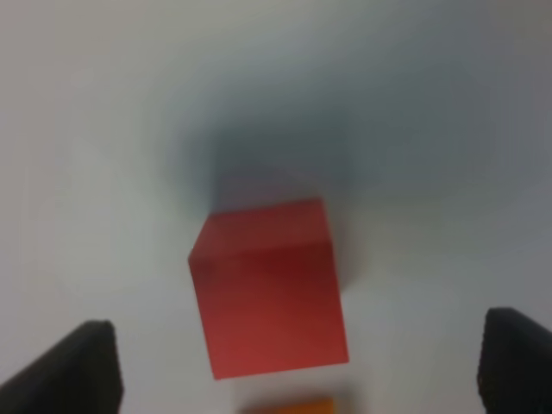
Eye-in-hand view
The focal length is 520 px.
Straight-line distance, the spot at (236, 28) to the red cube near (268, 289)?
Roughly 8.9 cm.

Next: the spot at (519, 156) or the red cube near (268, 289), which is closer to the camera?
That would be the red cube near (268, 289).

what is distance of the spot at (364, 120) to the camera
18.6 cm.

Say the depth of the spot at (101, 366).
The depth is 10.9 cm.

